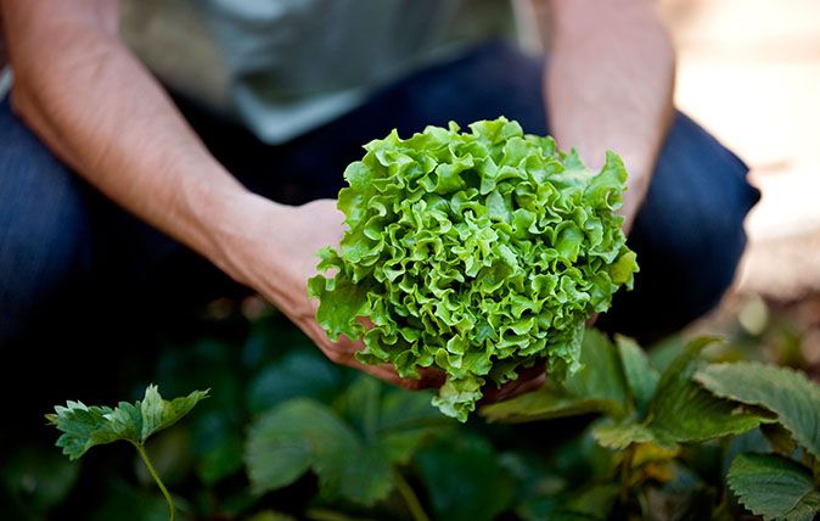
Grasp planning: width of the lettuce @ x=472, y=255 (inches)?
8.5 inches
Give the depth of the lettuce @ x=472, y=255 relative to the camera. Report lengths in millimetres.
1023 millimetres
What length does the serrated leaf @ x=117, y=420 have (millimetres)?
104 millimetres
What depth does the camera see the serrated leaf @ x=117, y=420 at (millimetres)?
1044 millimetres
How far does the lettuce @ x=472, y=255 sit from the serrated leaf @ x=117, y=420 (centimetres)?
26.3 centimetres
